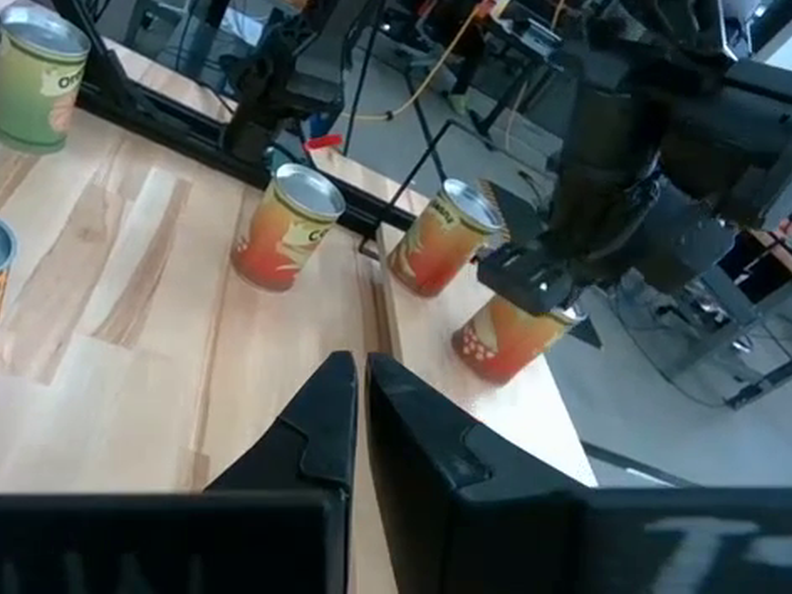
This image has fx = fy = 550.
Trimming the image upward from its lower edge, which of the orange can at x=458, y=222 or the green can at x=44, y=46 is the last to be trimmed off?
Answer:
the green can
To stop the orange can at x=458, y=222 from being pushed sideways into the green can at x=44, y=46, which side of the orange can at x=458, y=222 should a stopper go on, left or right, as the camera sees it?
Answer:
left
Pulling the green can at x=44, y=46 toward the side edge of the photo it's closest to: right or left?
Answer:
left
